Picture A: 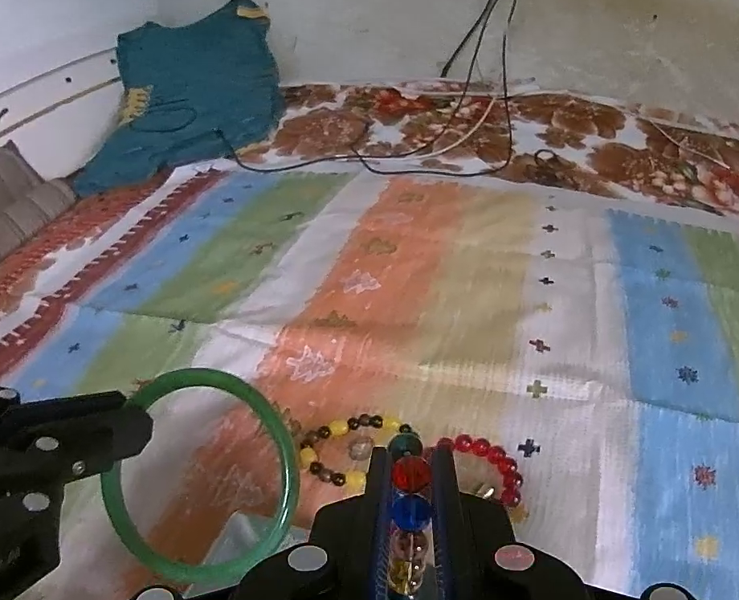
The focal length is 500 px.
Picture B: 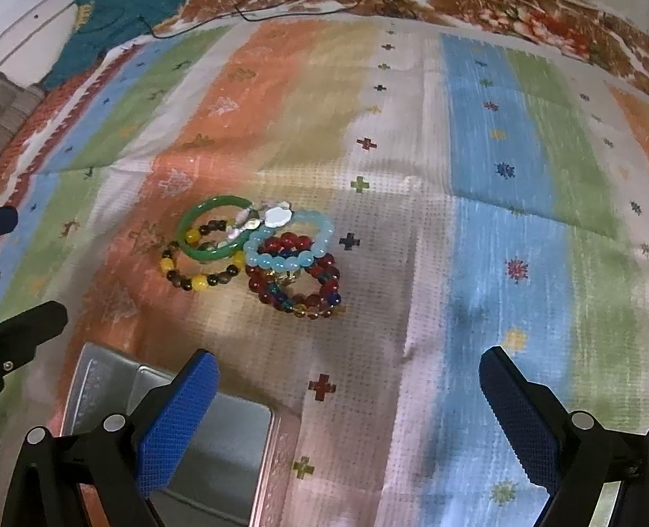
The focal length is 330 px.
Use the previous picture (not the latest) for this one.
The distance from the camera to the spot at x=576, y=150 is 78.2 cm.
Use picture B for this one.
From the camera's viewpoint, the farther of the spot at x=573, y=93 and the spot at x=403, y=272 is the spot at x=573, y=93.
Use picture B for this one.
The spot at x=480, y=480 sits 16.7 cm from the camera.
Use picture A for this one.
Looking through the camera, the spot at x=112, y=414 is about 14.6 cm away.
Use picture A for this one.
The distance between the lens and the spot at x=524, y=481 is 31.0 cm.
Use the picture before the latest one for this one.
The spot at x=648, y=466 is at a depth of 30.0 cm.
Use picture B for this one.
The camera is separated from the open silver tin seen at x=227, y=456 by 19.0 cm.
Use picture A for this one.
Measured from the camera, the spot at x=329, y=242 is 58.7 cm away.
